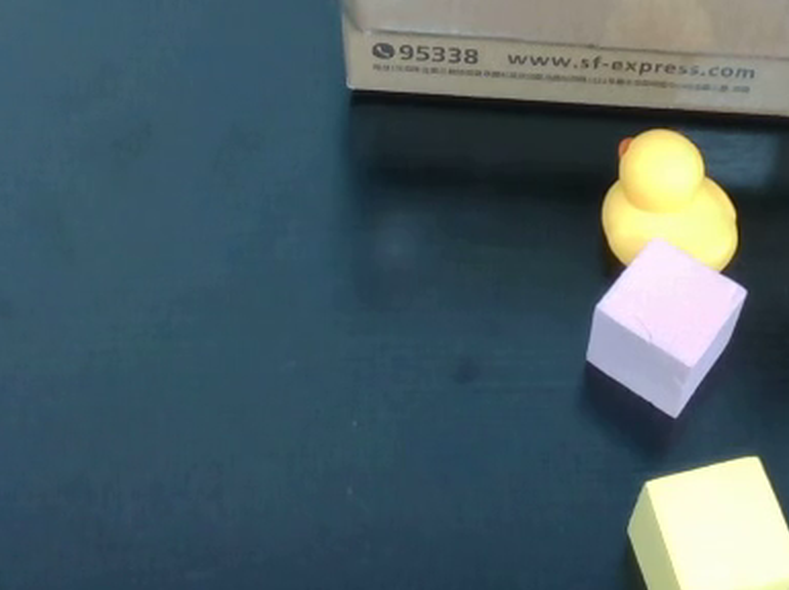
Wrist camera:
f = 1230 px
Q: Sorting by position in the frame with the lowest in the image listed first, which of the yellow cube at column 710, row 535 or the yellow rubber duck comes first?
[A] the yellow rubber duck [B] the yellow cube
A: [B] the yellow cube
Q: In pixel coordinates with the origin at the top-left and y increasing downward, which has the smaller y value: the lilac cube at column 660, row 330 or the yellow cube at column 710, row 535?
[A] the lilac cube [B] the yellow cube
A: [A] the lilac cube
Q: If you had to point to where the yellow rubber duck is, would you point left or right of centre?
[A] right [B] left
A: [A] right
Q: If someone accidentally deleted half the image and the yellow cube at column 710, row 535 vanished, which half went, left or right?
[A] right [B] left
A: [A] right
